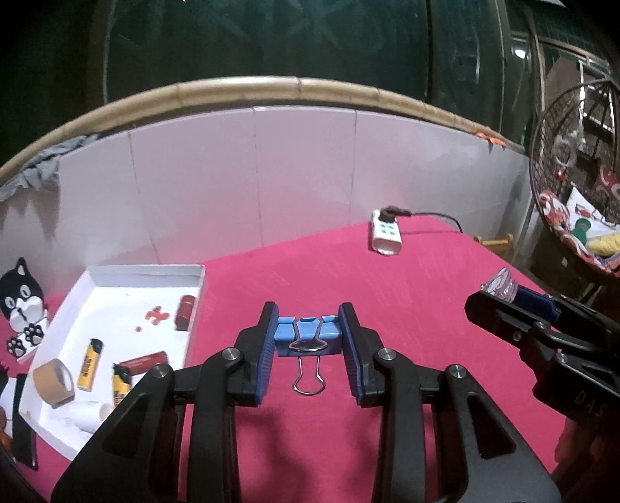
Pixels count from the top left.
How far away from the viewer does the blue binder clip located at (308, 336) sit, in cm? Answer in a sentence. The blue binder clip located at (308, 336) sits 10.3 cm from the camera.
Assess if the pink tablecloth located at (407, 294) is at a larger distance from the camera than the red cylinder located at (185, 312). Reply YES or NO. YES
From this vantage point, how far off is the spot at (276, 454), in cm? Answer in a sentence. From where the picture was taken, the spot at (276, 454) is about 15.9 cm away.
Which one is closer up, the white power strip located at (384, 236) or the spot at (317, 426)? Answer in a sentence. Of the white power strip located at (384, 236) and the spot at (317, 426), the one in front from the camera's view is the spot at (317, 426).
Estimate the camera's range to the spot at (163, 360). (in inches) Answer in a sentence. The camera is separated from the spot at (163, 360) by 8.6 in.
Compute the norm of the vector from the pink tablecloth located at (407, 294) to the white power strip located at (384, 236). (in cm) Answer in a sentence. The pink tablecloth located at (407, 294) and the white power strip located at (384, 236) sit about 12.6 cm from each other.
